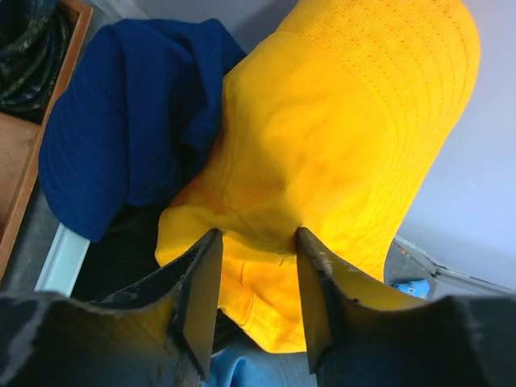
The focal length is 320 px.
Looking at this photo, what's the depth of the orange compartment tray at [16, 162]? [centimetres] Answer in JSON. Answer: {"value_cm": 22.9}
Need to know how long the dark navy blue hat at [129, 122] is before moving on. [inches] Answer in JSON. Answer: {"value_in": 4.2}
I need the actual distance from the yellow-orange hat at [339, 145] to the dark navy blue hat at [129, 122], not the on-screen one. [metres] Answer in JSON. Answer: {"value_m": 0.088}
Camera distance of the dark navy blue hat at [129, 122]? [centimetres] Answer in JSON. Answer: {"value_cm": 12.9}
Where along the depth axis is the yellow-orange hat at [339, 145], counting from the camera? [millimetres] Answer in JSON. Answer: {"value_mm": 135}
